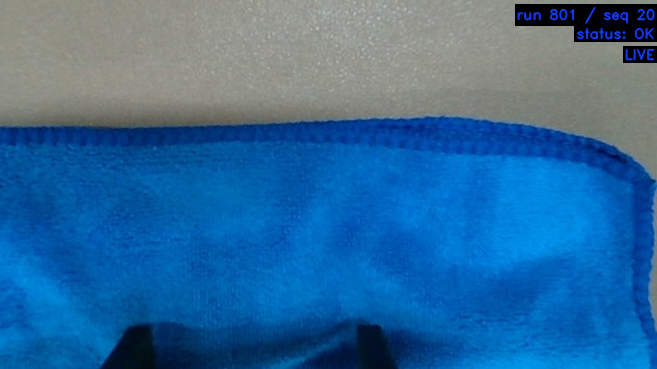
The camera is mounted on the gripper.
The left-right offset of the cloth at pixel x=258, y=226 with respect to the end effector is 2 millimeters right.
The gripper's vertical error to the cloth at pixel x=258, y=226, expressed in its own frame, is 43 millimeters up.
